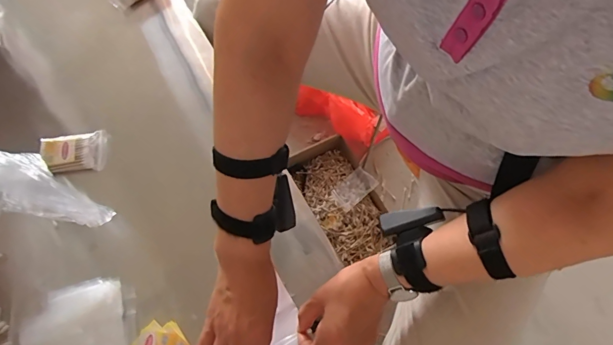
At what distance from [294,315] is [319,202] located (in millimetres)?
503

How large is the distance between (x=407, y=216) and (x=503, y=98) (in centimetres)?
21.6

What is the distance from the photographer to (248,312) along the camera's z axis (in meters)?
0.42

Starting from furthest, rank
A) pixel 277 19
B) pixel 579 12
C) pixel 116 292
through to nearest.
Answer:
pixel 116 292, pixel 277 19, pixel 579 12

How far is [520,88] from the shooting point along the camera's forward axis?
9.42 inches

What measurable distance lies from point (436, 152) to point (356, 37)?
0.810ft

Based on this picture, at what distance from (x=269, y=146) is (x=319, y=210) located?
0.61 meters

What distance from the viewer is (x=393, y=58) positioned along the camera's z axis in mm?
427

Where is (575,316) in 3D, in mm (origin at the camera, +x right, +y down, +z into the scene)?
(622, 334, 902)

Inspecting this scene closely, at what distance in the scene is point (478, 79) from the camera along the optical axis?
0.872 feet

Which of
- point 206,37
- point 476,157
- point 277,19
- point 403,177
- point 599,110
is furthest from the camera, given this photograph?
point 403,177

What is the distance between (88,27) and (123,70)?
0.280 ft

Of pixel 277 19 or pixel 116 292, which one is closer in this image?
pixel 277 19

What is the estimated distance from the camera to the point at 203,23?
0.68 metres

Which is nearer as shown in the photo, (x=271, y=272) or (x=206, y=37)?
(x=271, y=272)

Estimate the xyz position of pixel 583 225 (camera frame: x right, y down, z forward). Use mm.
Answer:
(213, 41, 299)

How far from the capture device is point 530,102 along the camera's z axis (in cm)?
23.9

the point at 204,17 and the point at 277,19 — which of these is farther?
the point at 204,17

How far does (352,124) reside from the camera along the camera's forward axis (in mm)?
997

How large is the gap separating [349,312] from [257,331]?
0.330 feet

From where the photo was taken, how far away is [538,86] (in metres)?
0.23

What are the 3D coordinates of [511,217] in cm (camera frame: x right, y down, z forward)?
(18.3, 4.0, 34.7)

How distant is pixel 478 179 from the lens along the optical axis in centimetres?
43.8
